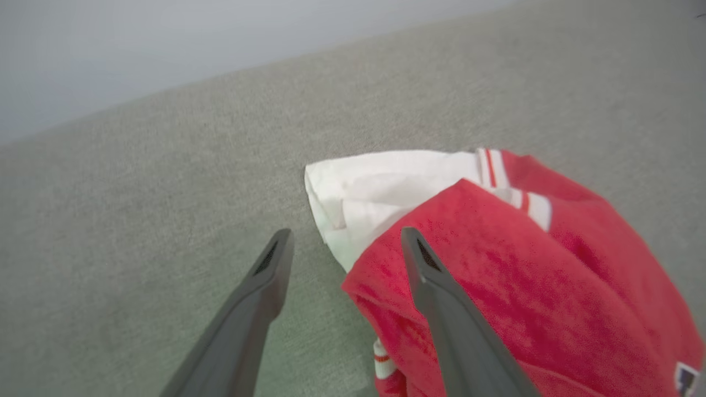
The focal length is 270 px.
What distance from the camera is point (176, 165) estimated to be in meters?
0.177

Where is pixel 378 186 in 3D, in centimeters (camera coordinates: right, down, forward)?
(1.8, -0.3, 17.1)

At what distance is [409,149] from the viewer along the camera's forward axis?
19.3 cm

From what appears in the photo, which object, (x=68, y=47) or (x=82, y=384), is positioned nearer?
(x=82, y=384)

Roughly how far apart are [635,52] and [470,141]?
0.958ft

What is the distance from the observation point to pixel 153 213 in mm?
163

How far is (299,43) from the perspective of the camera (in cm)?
36.5

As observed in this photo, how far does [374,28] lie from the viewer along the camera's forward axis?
1.321 ft

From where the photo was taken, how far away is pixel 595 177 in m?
0.201

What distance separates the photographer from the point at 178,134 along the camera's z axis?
0.188 metres

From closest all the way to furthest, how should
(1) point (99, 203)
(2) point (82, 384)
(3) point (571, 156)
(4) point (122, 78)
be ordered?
1. (2) point (82, 384)
2. (1) point (99, 203)
3. (3) point (571, 156)
4. (4) point (122, 78)

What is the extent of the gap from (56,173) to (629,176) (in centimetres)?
42.4

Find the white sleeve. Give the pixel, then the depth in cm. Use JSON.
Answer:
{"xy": [375, 188], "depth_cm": 17.0}

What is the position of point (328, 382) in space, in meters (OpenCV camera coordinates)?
(-0.011, 0.097, 0.135)

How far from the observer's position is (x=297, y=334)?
142 millimetres

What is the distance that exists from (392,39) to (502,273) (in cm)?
23.1

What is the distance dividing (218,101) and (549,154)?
257mm

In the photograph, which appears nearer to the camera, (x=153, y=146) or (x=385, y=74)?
(x=153, y=146)
